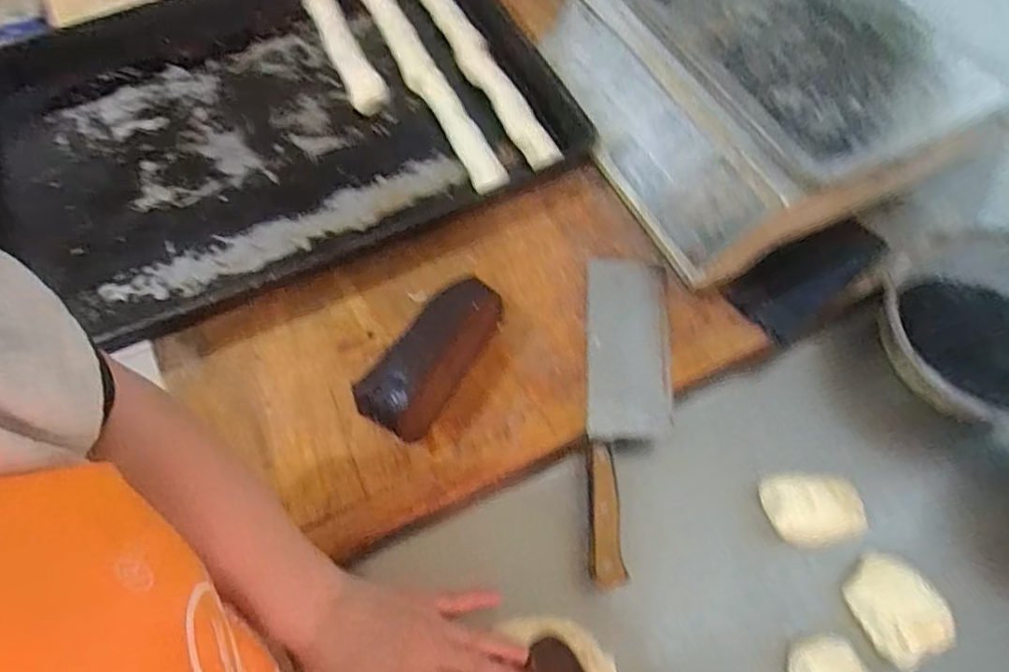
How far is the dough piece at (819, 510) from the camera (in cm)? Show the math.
Opposite edges: (761, 510), (865, 510)
Actual size ~ 8.8 cm
Size in pixels = 865 - 761 = 104 px
Focal length ~ 580 px
Distance = focal length * actual size / size in pixels = 580 * 8.8 / 104 = 49.1 cm
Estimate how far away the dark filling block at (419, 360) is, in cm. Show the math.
Opposite edges: (479, 279), (378, 426)
Actual size ~ 15.9 cm
Size in pixels = sqrt((479 - 378)**2 + (426 - 279)**2) = 178 px
Distance = focal length * actual size / size in pixels = 580 * 15.9 / 178 = 51.8 cm
